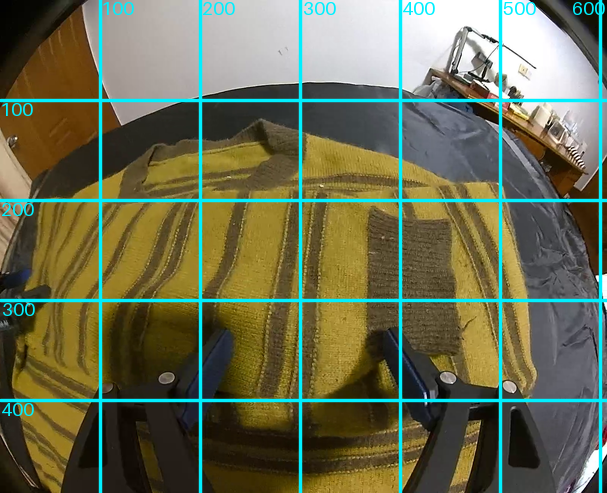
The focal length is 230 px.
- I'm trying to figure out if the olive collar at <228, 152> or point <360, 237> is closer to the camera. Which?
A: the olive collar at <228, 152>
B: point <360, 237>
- B
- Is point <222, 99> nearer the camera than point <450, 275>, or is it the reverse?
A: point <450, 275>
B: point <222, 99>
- A
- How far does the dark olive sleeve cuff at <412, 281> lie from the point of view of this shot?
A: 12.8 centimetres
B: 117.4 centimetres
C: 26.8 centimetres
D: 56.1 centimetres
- A
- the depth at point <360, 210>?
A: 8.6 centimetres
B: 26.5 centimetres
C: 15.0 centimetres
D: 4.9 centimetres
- C
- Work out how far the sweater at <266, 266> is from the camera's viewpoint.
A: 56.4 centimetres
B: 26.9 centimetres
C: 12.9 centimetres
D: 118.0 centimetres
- C
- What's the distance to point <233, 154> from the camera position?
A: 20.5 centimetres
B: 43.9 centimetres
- A
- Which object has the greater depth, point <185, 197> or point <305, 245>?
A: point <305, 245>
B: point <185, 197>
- B
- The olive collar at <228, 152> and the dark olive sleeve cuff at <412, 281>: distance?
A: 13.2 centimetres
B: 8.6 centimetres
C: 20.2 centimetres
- C
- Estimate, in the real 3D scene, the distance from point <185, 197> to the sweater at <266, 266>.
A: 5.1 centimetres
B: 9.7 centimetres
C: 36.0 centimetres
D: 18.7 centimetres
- B
